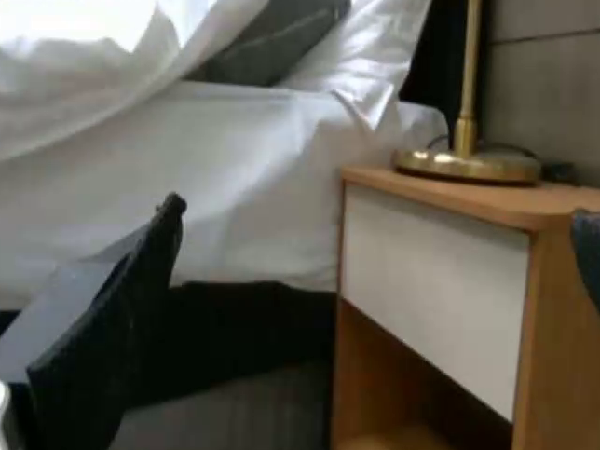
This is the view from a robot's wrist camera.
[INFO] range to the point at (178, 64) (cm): 58.4
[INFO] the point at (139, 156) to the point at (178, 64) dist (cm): 9.8
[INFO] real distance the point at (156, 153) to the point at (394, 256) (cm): 31.8
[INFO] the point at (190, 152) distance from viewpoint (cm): 60.2
